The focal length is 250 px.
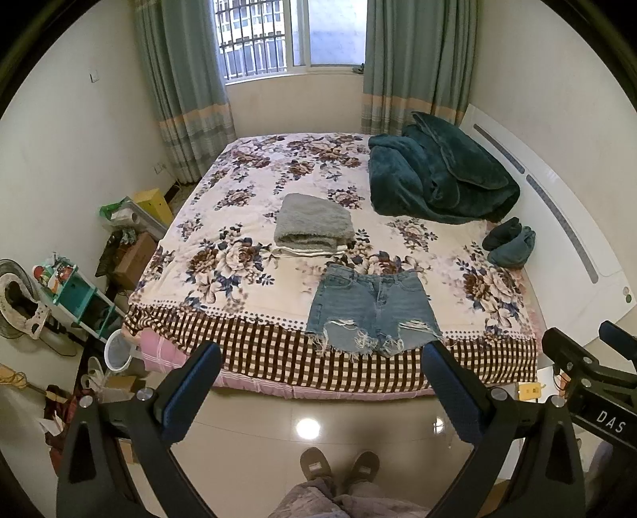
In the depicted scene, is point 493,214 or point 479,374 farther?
point 493,214

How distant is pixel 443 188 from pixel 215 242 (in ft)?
3.569

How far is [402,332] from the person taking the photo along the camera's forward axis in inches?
30.04

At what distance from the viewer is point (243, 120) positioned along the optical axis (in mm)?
1862

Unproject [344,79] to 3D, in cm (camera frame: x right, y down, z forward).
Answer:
(19.6, -154.6, 152.4)

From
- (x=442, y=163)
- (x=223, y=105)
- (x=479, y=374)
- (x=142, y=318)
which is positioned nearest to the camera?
(x=479, y=374)

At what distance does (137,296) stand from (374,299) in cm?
102.3

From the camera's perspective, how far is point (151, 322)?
782 millimetres

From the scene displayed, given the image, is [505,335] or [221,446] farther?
[221,446]

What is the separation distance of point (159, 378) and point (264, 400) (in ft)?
2.134

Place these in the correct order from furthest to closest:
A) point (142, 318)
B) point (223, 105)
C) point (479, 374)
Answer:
point (223, 105)
point (142, 318)
point (479, 374)

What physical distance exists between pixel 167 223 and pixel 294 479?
2092mm

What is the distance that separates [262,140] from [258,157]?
0.315m

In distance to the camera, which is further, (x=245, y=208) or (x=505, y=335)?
(x=245, y=208)

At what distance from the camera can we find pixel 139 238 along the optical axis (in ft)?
4.864

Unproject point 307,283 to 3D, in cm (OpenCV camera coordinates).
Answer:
(-4.8, 5.0, 89.4)

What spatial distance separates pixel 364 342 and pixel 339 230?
425mm

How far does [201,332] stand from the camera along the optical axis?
769mm

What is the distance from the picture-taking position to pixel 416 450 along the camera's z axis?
862 millimetres

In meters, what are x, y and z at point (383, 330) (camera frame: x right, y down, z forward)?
(0.205, 0.196, 0.757)

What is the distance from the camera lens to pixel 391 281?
0.899 m

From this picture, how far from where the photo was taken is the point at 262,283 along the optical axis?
895 mm

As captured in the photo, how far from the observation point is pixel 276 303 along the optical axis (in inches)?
33.17
